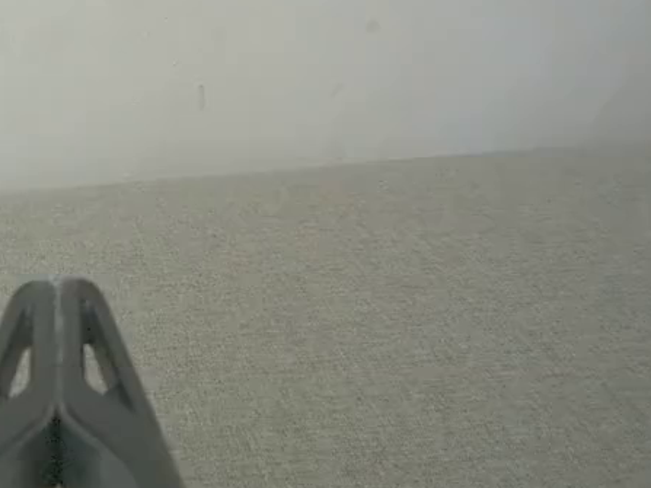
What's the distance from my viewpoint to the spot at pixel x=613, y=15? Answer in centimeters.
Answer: Approx. 64.2 centimeters
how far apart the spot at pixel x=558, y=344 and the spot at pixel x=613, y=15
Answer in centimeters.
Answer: Approx. 40.0 centimeters
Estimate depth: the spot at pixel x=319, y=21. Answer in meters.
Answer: Approx. 0.548 meters
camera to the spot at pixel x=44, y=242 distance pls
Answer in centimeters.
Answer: Approx. 34.7 centimeters
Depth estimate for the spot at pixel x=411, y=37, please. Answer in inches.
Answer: Approx. 23.1 inches
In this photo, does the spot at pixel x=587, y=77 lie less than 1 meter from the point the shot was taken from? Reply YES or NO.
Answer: YES
